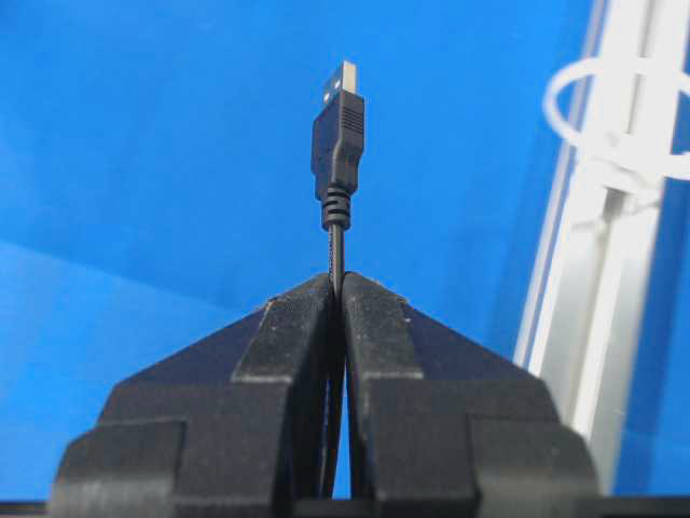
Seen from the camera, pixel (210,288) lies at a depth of 24.1 centimeters.
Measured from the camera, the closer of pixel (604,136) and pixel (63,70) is pixel (604,136).
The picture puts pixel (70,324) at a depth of 23.6 centimeters.
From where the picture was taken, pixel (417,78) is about 27.2 centimeters away.
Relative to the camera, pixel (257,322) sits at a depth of 11.3 centimeters.
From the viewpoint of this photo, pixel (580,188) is 22.4 centimeters away.
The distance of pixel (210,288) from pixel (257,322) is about 13.2 centimeters.
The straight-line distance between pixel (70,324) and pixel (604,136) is 18.7 centimeters.
